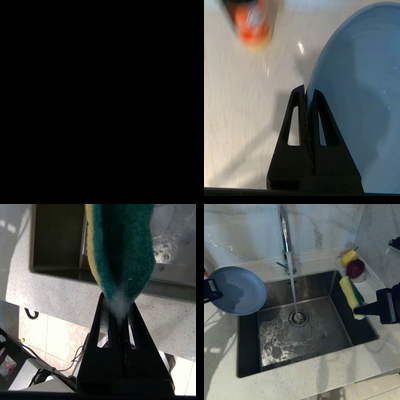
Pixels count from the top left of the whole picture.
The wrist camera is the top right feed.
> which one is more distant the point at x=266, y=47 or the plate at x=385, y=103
The point at x=266, y=47.
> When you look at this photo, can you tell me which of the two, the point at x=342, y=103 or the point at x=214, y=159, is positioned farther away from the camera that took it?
The point at x=214, y=159.
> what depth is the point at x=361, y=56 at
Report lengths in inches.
6.9 inches.
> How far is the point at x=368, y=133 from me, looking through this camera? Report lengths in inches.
7.7 inches.
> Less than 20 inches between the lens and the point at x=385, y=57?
Yes.
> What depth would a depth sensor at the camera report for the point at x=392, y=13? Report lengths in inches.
6.6 inches.
